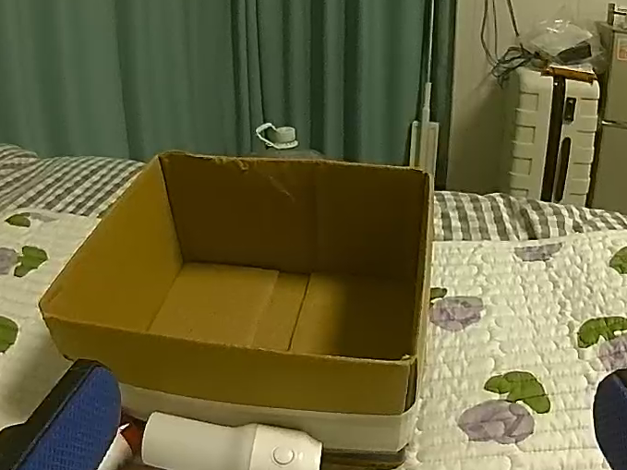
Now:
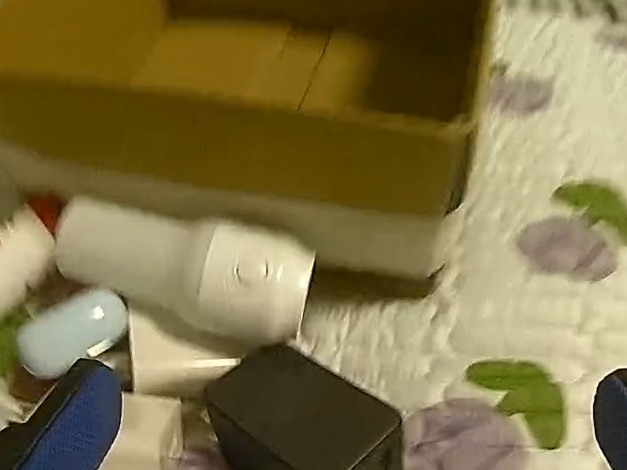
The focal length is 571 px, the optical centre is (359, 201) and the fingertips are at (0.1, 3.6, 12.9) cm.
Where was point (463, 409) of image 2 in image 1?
out of view
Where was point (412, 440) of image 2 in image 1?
out of view
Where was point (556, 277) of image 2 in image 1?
[490, 442]
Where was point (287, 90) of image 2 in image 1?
[280, 326]
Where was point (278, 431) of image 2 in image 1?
out of view
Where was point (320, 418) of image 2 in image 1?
out of view
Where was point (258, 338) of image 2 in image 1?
out of view
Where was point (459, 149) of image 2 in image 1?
[410, 370]
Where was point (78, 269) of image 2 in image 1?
[157, 461]
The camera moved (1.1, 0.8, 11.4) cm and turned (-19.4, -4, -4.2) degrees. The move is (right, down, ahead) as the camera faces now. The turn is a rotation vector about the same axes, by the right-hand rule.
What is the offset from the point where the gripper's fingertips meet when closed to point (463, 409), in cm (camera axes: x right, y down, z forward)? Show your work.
Same point in image 1: out of view, so can't triangulate
Depth by eye: about 20.5 cm
Right of the camera: about 3.9 cm
Down from the camera: about 7.9 cm
Offset = (right, down, depth) - fingertips = (3.9, 7.9, 20.5) - (0.1, 3.6, 12.9) = (3.8, 4.3, 7.6) cm
Between the fingers? no
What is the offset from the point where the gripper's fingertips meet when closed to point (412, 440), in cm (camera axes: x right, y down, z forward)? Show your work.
Same point in image 1: out of view, so can't triangulate
Depth by eye: about 19.5 cm
Right of the camera: about 1.9 cm
Down from the camera: about 8.7 cm
Offset = (right, down, depth) - fingertips = (1.9, 8.7, 19.5) - (0.1, 3.6, 12.9) = (1.8, 5.1, 6.6) cm
Between the fingers? no
